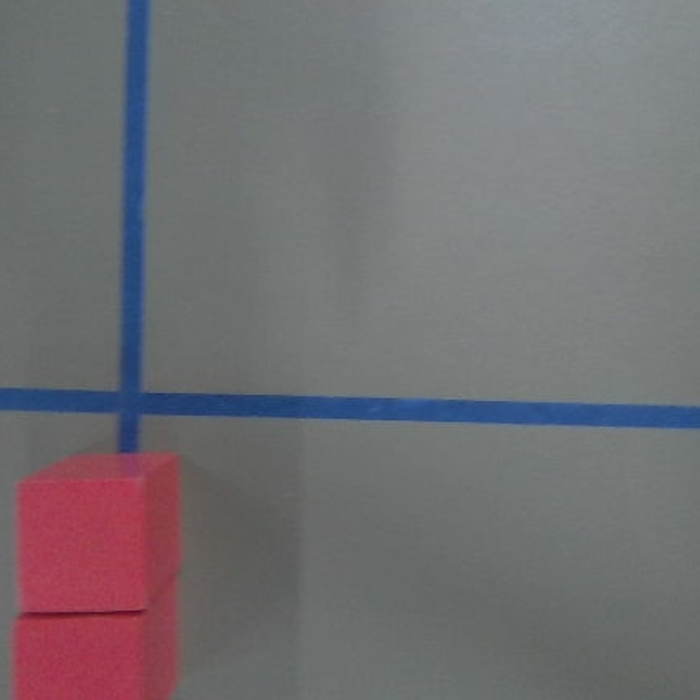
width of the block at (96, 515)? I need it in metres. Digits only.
0.065

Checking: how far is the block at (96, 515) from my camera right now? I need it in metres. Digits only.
0.280

